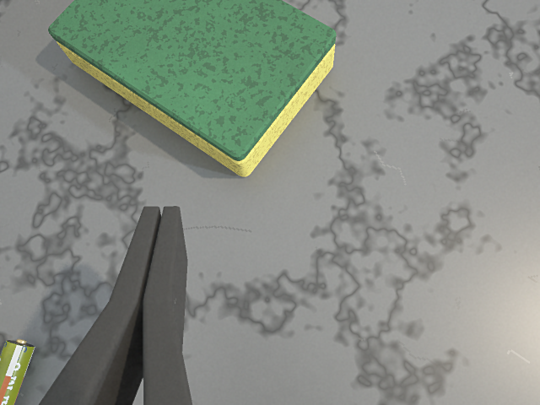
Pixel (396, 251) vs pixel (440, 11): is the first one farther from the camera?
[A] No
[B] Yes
A
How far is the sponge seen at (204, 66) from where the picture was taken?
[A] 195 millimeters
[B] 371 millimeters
A
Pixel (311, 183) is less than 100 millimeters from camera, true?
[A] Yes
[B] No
B
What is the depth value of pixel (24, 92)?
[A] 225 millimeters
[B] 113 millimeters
A
